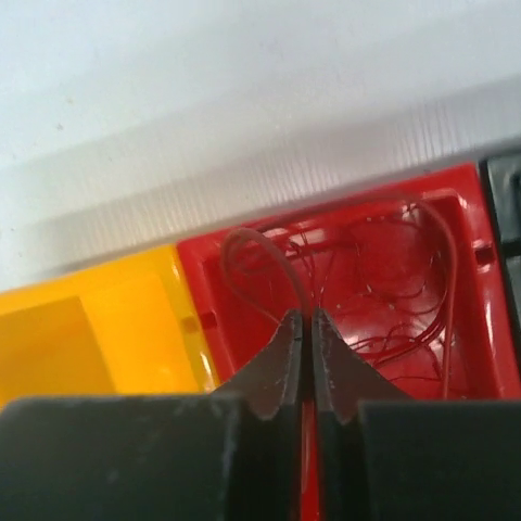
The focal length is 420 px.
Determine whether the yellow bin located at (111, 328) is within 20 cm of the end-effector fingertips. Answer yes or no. Yes.
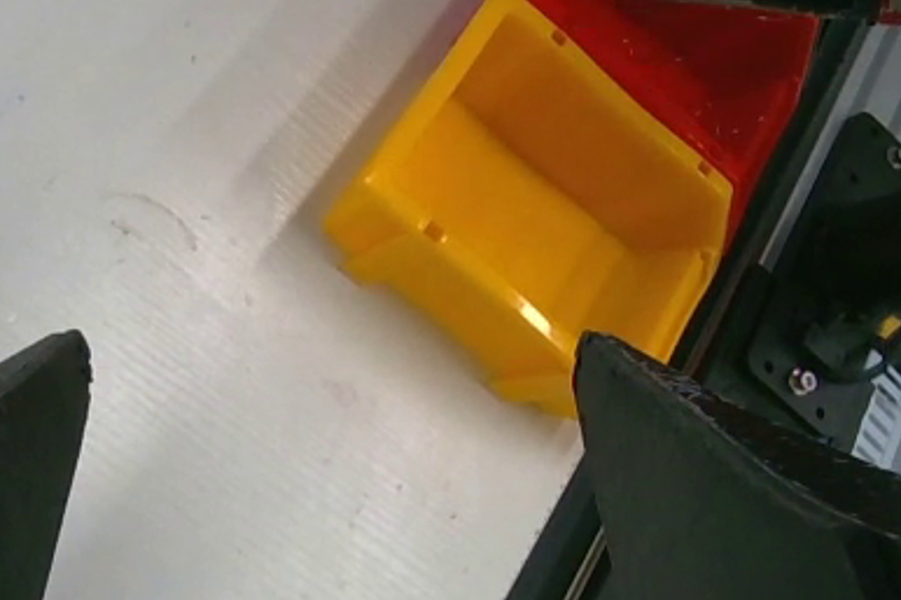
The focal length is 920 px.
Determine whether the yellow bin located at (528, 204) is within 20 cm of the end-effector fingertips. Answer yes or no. No.
